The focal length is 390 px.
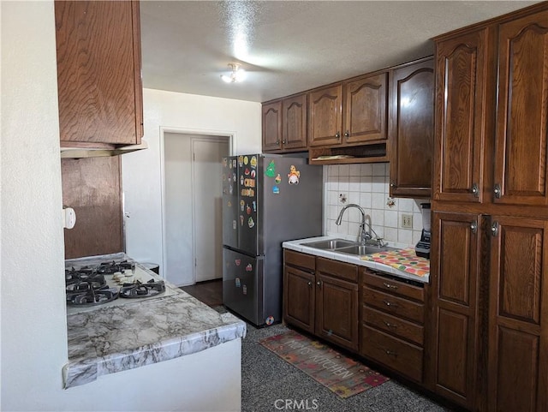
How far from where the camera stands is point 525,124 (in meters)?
1.85

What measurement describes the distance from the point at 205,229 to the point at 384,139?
114 inches

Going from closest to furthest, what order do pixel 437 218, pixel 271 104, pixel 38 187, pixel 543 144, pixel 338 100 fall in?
pixel 38 187 < pixel 543 144 < pixel 437 218 < pixel 338 100 < pixel 271 104

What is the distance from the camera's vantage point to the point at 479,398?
6.81 feet

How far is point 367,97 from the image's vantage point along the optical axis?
2.95 metres

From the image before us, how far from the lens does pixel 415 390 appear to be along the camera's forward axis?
97.7 inches

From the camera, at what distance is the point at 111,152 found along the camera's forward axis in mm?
1805

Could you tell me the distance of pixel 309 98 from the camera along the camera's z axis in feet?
11.4

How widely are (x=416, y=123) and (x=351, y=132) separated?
626 millimetres

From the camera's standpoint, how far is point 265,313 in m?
3.53

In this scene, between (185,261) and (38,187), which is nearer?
(38,187)

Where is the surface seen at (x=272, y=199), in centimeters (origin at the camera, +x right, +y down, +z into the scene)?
(-1, -6, 344)

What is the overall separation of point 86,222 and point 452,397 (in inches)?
101

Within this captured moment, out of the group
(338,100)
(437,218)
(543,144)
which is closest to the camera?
(543,144)

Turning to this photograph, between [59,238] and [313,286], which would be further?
[313,286]

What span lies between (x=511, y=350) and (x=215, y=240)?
148 inches

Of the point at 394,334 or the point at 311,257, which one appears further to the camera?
the point at 311,257

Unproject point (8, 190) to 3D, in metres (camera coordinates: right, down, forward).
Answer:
(-0.60, -0.03, 0.88)

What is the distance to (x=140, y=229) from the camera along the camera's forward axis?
3.61m

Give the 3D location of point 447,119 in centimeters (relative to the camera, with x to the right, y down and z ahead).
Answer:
(95, -48, 216)

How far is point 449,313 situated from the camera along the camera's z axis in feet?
7.20

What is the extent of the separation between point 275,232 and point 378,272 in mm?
1108

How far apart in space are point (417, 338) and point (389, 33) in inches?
70.6
